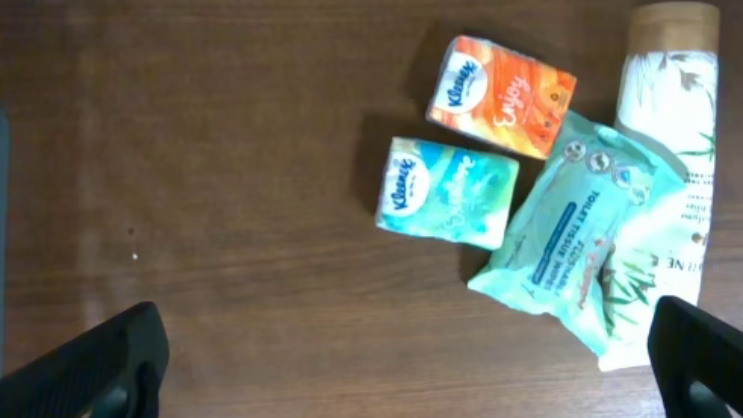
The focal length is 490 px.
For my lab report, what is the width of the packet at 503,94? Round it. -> Close to 0.07 meters.
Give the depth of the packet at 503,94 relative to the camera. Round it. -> About 0.28 meters from the camera.
